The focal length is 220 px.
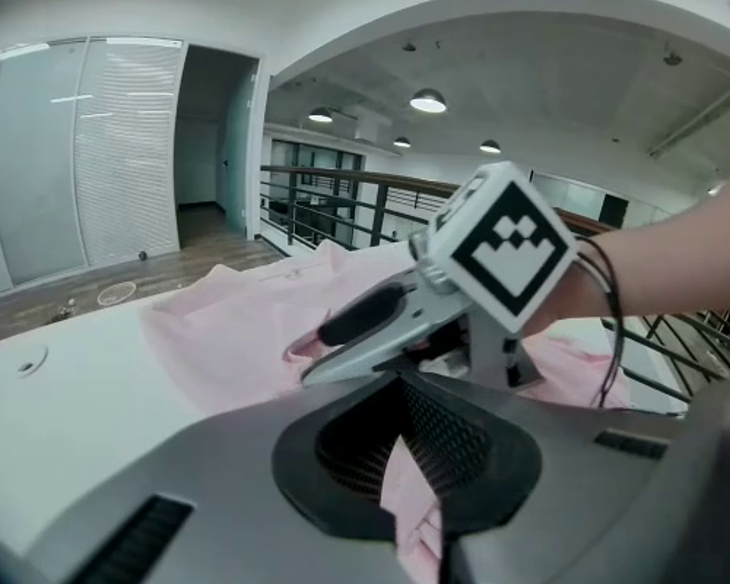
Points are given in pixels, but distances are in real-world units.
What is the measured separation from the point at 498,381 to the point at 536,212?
0.381 ft

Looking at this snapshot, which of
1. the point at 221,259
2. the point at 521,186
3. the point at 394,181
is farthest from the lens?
the point at 221,259

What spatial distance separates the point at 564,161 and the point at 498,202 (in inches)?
273.43

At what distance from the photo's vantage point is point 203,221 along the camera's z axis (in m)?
3.331

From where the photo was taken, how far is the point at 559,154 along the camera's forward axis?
143.41 inches

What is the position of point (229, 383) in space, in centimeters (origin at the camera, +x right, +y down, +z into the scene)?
(-11.7, 7.9, 17.4)

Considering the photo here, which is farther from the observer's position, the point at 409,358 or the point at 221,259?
the point at 221,259

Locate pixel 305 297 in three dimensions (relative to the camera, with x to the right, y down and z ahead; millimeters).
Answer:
(-83, 8, 310)

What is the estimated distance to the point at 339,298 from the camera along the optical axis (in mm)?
319

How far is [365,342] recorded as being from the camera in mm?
148

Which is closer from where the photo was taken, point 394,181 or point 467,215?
point 467,215

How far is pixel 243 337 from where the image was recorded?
221 millimetres

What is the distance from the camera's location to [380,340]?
14.2 centimetres

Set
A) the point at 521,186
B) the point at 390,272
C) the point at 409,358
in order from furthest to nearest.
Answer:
1. the point at 390,272
2. the point at 409,358
3. the point at 521,186

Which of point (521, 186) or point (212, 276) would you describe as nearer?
point (521, 186)

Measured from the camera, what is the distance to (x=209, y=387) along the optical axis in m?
0.166

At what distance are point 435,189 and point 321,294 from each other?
1.018m

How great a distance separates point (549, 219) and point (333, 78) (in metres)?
5.992

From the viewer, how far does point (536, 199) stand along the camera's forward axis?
0.085 m

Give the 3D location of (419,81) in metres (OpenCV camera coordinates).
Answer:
(1.006, -4.491, 3.365)

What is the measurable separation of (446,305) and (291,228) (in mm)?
2598

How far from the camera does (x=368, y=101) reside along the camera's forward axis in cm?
463.8

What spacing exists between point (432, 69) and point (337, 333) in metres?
5.175
